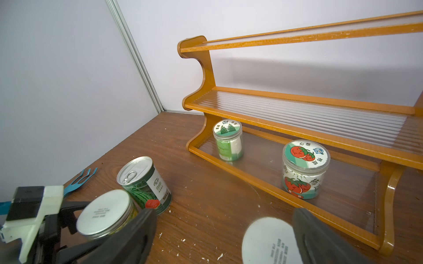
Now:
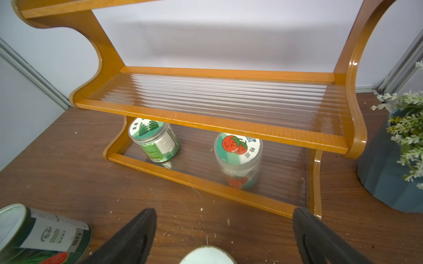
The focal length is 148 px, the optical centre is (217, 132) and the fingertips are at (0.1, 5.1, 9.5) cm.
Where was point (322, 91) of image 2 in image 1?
[400, 120]
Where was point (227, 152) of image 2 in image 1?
[295, 157]
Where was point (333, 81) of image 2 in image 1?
[413, 113]
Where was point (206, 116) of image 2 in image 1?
[283, 124]
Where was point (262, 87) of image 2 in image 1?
[335, 111]
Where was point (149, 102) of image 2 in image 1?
[235, 110]
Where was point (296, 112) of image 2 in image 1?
[372, 133]
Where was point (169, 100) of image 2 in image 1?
[251, 110]
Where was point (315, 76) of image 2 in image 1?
[392, 108]
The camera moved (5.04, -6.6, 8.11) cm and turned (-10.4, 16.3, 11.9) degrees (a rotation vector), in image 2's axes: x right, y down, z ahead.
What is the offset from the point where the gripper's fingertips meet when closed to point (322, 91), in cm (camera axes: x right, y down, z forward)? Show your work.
In image 1: (400, 120)
Lens distortion: small, but non-square pixels can throw off triangulation
Estimated depth: about 23.0 cm
Right of the camera: about 16.3 cm
Down from the camera: about -6.0 cm
Offset = (right, down, depth) - fingertips = (16.3, -6.0, 23.0) - (0.1, 5.1, 9.5) = (16.2, -11.1, 13.5) cm
Is that point where the fingertips would close? no
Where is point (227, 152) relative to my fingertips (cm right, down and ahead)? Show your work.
In image 1: (295, 157)
Lens distortion: small
Corrected for the turn = (295, 157) rotated by (10.4, -16.3, -11.9) degrees = (247, 118)
Shift in y = 118 - 152 = -34 px
Pixels from centre = 118 - 132 = -14 px
Depth = (focal length * move down - pixels from centre * move ahead) / shift = (148 * (-6.6) - (-14) * 8.11) / (-34) = (-976.8 - (-113.54)) / (-34) = -863.26 / (-34) = 25.4 cm
Right of the camera: about 1.7 cm
Down from the camera: about 3.2 cm
Offset = (right, down, depth) - fingertips = (1.7, 3.2, 25.4) - (0.1, 5.1, 9.5) = (1.6, -1.9, 15.9) cm
Is that point where the fingertips would close? no
